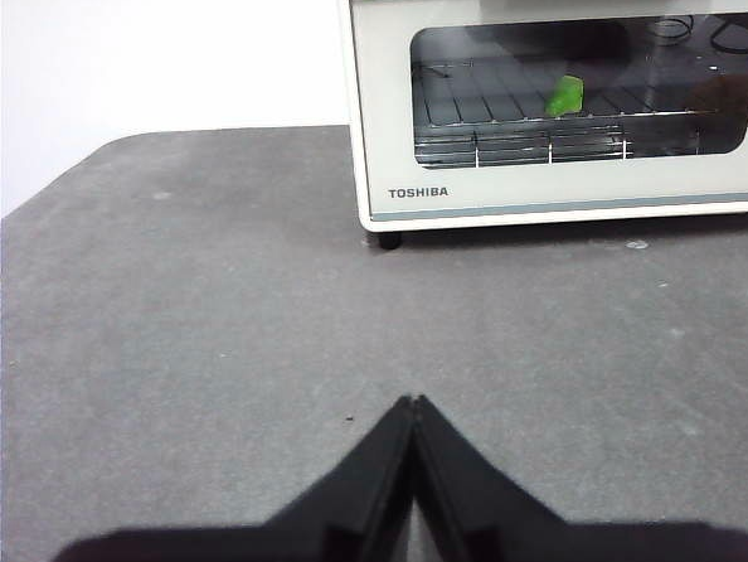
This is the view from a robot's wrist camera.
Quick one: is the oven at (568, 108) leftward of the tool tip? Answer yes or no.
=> no
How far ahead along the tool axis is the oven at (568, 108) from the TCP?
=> approx. 29.2 cm
